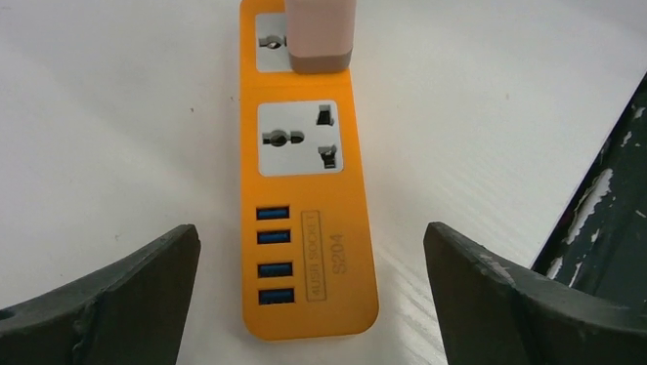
### depth from camera for the spot at pixel (x=383, y=308)
[centimeters] Digits only.
17.9

### depth from camera for the spot at pixel (x=624, y=97)
[centimeters] Digits only.
22.5

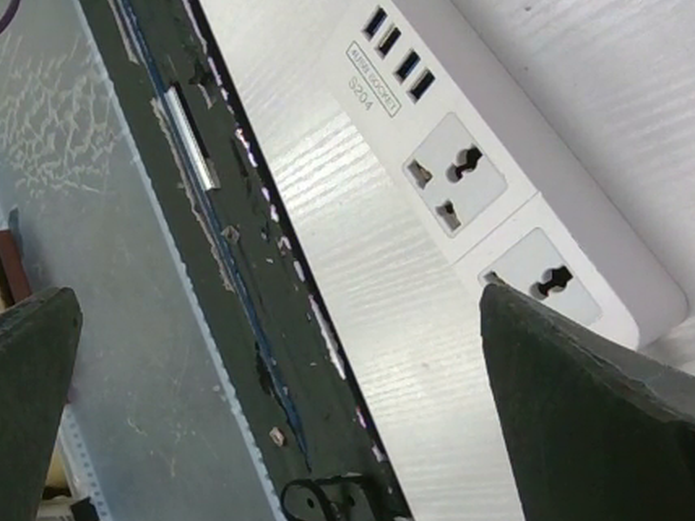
### depth from camera for the spot at pixel (x=229, y=205)
[centimeters] Digits only.
41.3

### depth from camera for the spot at pixel (x=88, y=361)
[centimeters] Digits only.
64.9

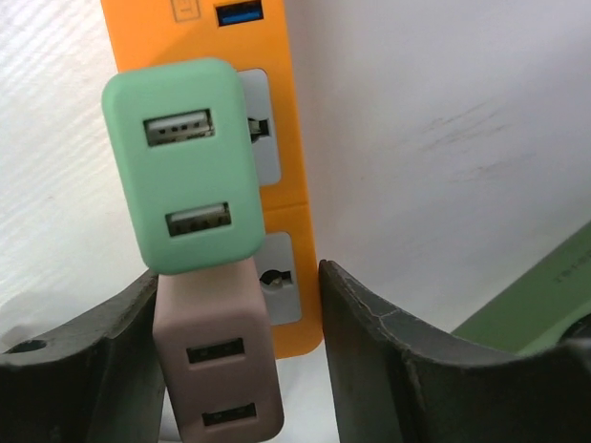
### depth from camera for the spot at pixel (x=179, y=354)
[centimeters] Digits only.
8.9

### depth from camera for the spot at pixel (x=409, y=322)
[centimeters] Digits only.
9.2

